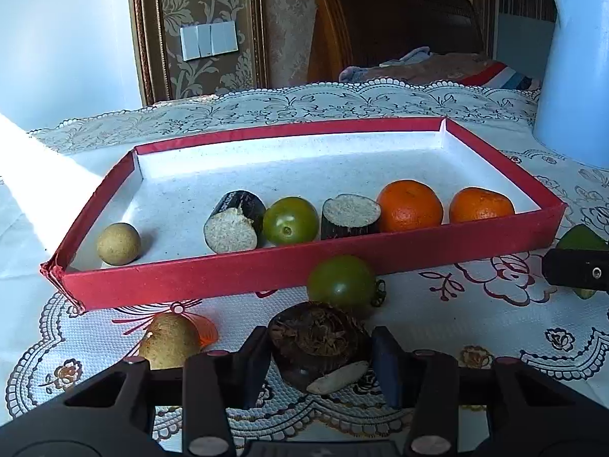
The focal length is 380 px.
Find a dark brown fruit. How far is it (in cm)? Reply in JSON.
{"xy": [319, 345], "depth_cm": 13.9}
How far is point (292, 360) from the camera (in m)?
0.135
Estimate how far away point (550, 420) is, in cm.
6.0
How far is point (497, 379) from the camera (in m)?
0.082
